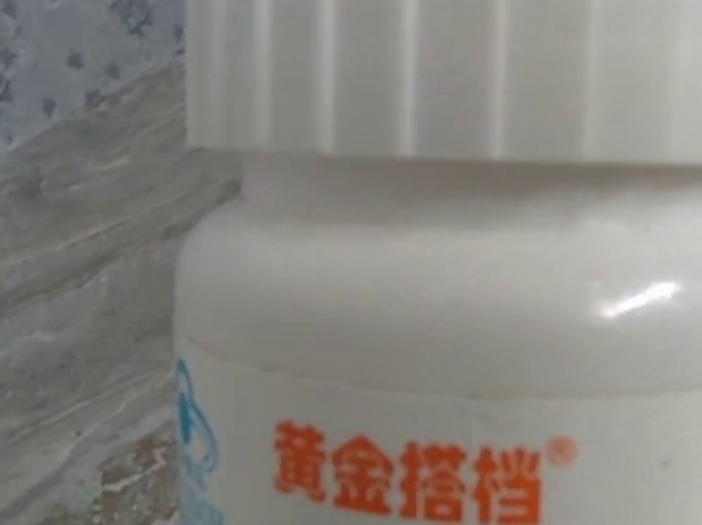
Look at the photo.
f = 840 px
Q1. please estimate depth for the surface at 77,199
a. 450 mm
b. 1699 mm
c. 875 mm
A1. a.

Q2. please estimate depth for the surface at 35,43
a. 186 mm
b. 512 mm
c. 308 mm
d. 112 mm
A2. b.

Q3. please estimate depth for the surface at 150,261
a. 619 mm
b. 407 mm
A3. b.

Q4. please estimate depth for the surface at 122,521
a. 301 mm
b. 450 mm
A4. a.

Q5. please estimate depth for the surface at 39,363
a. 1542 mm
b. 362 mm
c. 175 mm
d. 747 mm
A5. b.

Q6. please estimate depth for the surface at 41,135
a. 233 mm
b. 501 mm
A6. b.

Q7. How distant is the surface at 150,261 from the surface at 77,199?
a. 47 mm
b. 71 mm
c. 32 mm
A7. b.

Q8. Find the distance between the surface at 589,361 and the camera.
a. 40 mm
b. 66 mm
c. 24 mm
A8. a.

